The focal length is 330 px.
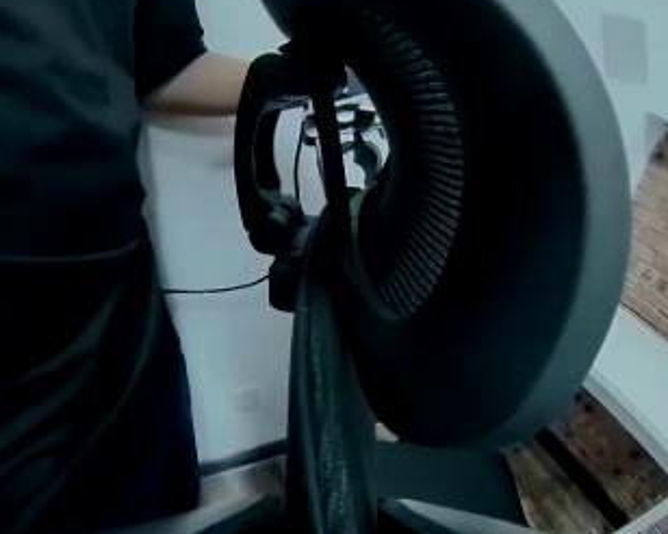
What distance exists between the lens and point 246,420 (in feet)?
2.836

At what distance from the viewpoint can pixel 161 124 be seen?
1.638 ft

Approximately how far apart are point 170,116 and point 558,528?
69.46 inches

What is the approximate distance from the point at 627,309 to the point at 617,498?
0.825 metres

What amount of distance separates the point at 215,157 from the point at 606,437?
1669 mm

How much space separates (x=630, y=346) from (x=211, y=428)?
126.4 centimetres

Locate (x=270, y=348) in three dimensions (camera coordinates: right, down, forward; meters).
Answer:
(-0.160, 0.197, 0.786)

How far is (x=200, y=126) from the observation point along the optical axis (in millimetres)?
531

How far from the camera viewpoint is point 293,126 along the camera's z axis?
0.596 meters

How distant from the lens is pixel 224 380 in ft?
2.508

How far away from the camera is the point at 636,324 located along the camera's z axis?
35.68 inches

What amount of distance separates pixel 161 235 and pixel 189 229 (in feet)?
0.170

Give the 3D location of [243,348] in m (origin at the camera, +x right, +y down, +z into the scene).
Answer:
(-0.216, 0.188, 0.748)

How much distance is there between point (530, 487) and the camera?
3.488 feet

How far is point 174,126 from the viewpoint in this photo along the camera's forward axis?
0.511m

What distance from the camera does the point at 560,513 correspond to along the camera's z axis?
94.8cm

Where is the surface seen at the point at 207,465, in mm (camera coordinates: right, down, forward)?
(-410, 609, 870)
